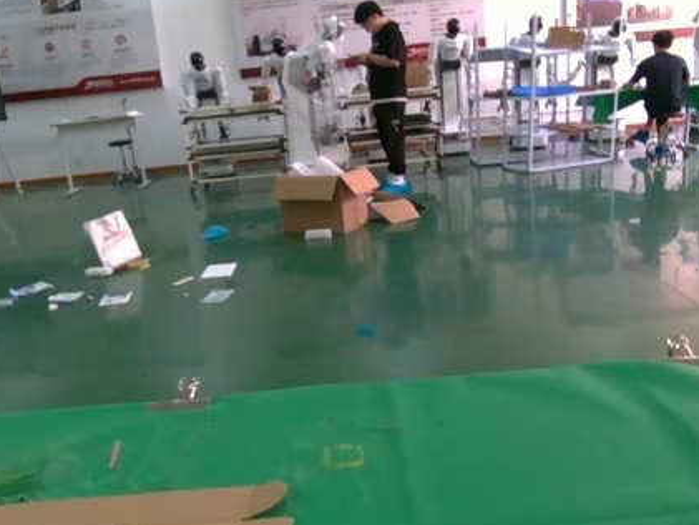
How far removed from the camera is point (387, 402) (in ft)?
2.351

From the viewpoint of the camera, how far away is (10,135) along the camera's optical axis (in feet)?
19.023

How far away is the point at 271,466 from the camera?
618mm

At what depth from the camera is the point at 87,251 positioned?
4.316m

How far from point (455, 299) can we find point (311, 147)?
7.986 feet

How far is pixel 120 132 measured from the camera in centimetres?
596.6

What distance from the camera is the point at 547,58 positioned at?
18.843 feet

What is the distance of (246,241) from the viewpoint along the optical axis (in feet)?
14.076

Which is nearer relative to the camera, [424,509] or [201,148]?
[424,509]

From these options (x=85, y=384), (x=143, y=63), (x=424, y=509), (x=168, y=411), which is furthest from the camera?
(x=143, y=63)

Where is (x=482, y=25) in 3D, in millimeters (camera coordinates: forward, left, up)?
(5850, -1185, 2112)

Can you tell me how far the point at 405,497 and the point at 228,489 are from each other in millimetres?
160

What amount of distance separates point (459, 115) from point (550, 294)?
328.4cm

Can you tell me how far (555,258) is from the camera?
365.5 cm

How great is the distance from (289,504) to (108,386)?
7.095ft

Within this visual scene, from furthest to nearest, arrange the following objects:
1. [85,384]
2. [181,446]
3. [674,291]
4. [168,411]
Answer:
[674,291] → [85,384] → [168,411] → [181,446]

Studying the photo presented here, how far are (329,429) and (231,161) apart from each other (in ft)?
18.601

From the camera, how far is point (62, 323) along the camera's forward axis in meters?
3.179

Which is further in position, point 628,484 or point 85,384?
point 85,384

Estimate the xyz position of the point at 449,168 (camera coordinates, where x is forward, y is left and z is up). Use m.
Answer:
(5.902, -0.896, 0.844)

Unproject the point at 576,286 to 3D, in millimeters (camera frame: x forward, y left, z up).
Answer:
(3223, -1123, -120)

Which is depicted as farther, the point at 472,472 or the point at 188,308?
the point at 188,308

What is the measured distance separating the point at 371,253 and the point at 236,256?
826 millimetres
